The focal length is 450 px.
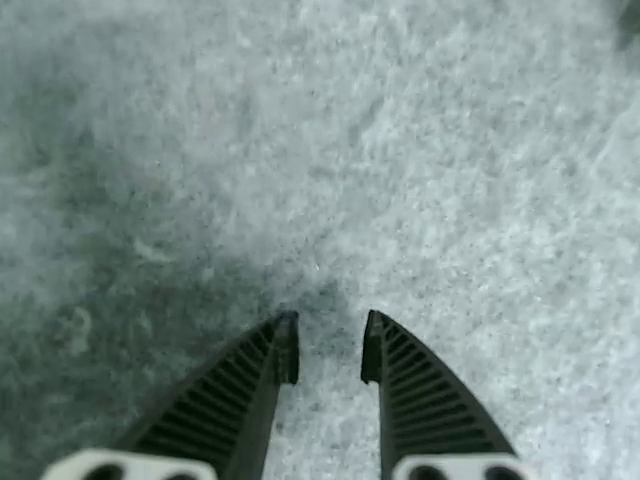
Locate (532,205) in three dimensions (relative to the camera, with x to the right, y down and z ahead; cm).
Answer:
(6.1, -1.1, 13.7)

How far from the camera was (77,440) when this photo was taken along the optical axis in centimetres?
12.4

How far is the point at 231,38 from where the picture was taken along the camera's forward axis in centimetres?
14.2

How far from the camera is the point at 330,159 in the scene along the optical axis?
5.38 inches

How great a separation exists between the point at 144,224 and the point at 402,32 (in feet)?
0.329

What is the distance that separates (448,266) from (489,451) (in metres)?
0.062

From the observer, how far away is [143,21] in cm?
14.2

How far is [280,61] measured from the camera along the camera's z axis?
0.141 metres

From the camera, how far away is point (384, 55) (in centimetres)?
14.4

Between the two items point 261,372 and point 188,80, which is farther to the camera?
point 188,80

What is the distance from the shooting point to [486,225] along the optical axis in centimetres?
13.5

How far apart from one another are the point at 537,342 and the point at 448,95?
79 millimetres

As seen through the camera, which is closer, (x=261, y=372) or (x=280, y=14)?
(x=261, y=372)

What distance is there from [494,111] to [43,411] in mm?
158

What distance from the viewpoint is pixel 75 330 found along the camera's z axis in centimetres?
12.7

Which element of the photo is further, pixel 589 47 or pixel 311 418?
pixel 589 47

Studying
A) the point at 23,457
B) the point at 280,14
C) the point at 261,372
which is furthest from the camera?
the point at 280,14

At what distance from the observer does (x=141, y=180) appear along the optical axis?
134 mm

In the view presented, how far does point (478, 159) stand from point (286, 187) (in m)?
0.059

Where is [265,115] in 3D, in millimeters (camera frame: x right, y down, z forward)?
(-20, -38, 138)

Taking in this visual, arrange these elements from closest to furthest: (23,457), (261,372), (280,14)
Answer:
(261,372)
(23,457)
(280,14)

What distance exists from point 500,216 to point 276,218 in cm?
6.7

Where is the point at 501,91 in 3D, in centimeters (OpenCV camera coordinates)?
(5.4, -4.7, 14.3)
